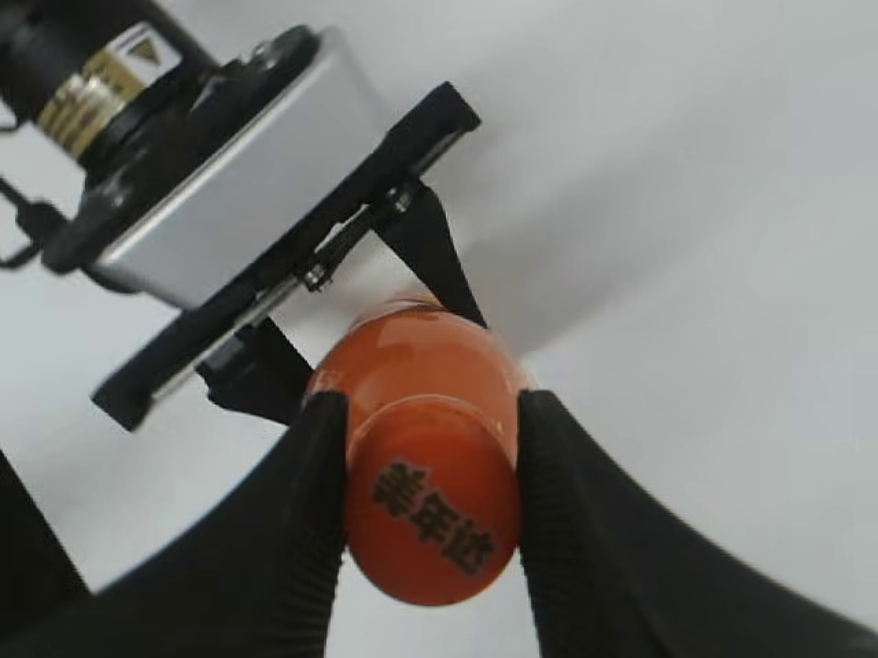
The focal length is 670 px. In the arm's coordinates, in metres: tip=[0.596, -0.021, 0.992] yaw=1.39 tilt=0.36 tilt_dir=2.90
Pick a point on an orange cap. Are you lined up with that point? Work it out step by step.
Orange cap: at (434, 506)
Where the gripper would land: (435, 445)
Gap right in the image ≈ -0.001 m
Gap up in the image ≈ -0.004 m
Image right, in the arm's axes = (cos(yaw), sin(yaw)) = (cos(1.39), sin(1.39)) = (0.180, 0.984)
Image up, in the arm's axes = (-sin(yaw), cos(yaw)) = (-0.984, 0.180)
Move = gap right · image right + gap up · image up = -0.001 · (0.180, 0.984) + (-0.004) · (-0.984, 0.180) = (0.004, -0.002) m
New position = tip + move = (0.596, -0.021) + (0.004, -0.002) = (0.600, -0.023) m
Distance to move = √(0.004² + (-0.002)²) = 0.004 m
Lined up (within 0.02 m)? 0.004 < 0.02, so yes
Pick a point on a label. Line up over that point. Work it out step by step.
Label: at (139, 58)
Where the gripper would land: (435, 445)
Gap right in the image ≈ -0.081 m
Gap up in the image ≈ 0.091 m
Image right, in the arm's axes = (cos(yaw), sin(yaw)) = (cos(1.39), sin(1.39)) = (0.180, 0.984)
Image up, in the arm's axes = (-sin(yaw), cos(yaw)) = (-0.984, 0.180)
Move = gap right · image right + gap up · image up = -0.081 · (0.180, 0.984) + 0.091 · (-0.984, 0.180) = (-0.104, -0.063) m
New position = tip + move = (0.596, -0.021) + (-0.104, -0.063) = (0.492, -0.084) m
Distance to move = √((-0.104)² + (-0.063)²) = 0.122 m
Lined up already (within 0.02 m)? 0.122 ≥ 0.02, so no
